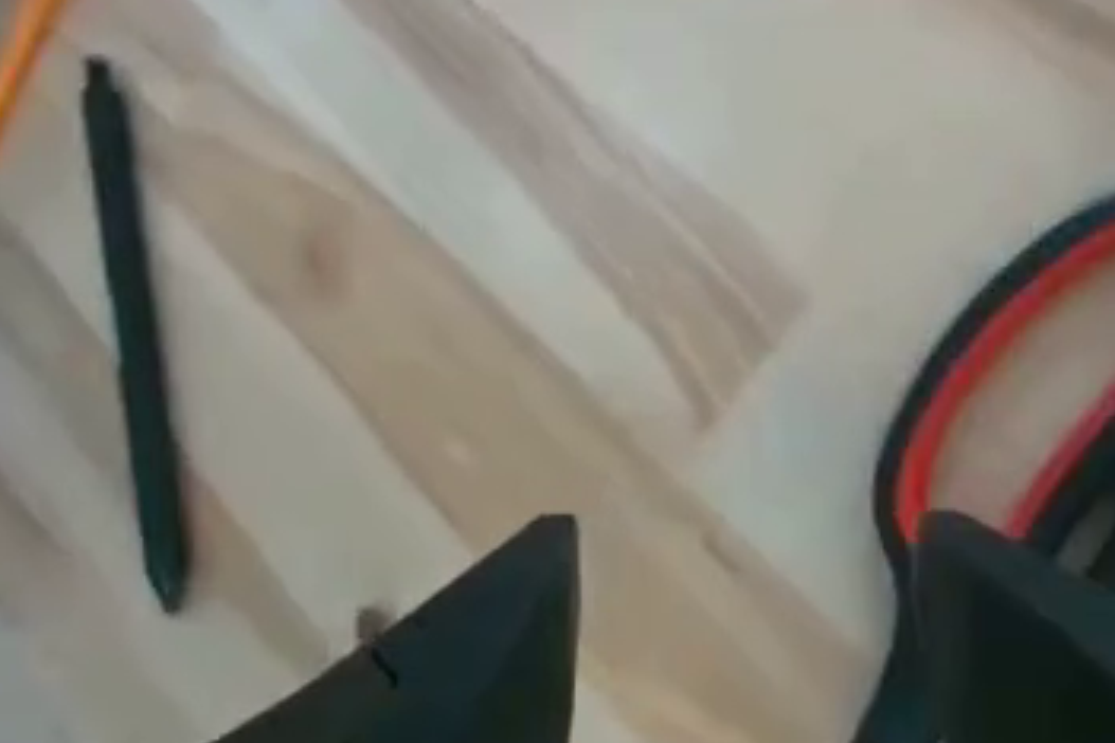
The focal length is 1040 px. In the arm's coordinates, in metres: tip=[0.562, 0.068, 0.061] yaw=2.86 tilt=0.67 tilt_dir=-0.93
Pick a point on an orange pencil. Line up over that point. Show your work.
Orange pencil: at (46, 14)
Spot straight below the gripper: (963, 519)
Gap right in the picture ≈ -0.252 m
Gap up in the picture ≈ 0.129 m
Picture right, in the arm's axes = (cos(yaw), sin(yaw)) = (cos(2.86), sin(2.86)) = (-0.961, 0.278)
Picture up, in the arm's axes = (-sin(yaw), cos(yaw)) = (-0.278, -0.961)
Move = gap right * picture right + gap up * picture up = -0.252 * (-0.961, 0.278) + 0.129 * (-0.278, -0.961) = (0.206, -0.194) m
Target = tip + move = (0.562, 0.068) + (0.206, -0.194) = (0.768, -0.126) m
Length of the move = sqrt(0.206^2 + (-0.194)^2) = 0.283 m
Lined up already (within 0.02 m)? 0.283 >= 0.02, so no
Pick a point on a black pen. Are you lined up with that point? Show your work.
Black pen: at (109, 122)
Spot straight below the gripper: (963, 519)
Gap right in the picture ≈ -0.220 m
Gap up in the picture ≈ 0.094 m
Picture right, in the arm's axes = (cos(yaw), sin(yaw)) = (cos(2.86), sin(2.86)) = (-0.961, 0.278)
Picture up, in the arm's axes = (-sin(yaw), cos(yaw)) = (-0.278, -0.961)
Move = gap right * picture right + gap up * picture up = -0.220 * (-0.961, 0.278) + 0.094 * (-0.278, -0.961) = (0.185, -0.151) m
Target = tip + move = (0.562, 0.068) + (0.185, -0.151) = (0.747, -0.083) m
Length of the move = sqrt(0.185^2 + (-0.151)^2) = 0.239 m
Lined up (within 0.02 m)? 0.239 >= 0.02, so no
